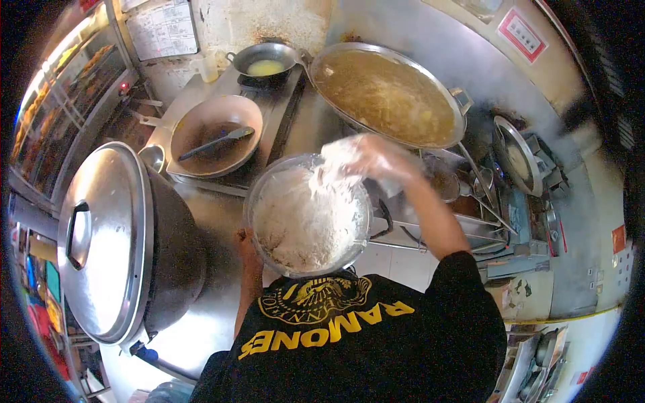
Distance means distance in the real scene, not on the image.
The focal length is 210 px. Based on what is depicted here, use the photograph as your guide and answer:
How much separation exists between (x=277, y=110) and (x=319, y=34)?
42.9 cm

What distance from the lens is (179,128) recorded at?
19.98 inches

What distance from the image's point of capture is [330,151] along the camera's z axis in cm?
38.0

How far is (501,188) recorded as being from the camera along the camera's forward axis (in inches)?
32.93

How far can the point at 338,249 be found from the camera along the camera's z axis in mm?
670

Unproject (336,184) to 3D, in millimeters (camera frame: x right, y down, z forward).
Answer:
(23, -27, 401)

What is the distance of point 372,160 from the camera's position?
33.5cm

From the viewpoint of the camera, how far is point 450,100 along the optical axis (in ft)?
2.13

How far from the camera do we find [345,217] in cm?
71.0

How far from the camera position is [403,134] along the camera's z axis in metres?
0.54

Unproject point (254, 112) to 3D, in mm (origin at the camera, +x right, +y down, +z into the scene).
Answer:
(-225, -275, 593)

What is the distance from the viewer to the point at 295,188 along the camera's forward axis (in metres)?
0.70

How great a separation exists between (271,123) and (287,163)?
19.6cm

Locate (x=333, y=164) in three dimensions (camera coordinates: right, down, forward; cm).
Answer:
(1.6, -6.4, 38.4)

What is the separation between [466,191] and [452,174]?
111 mm
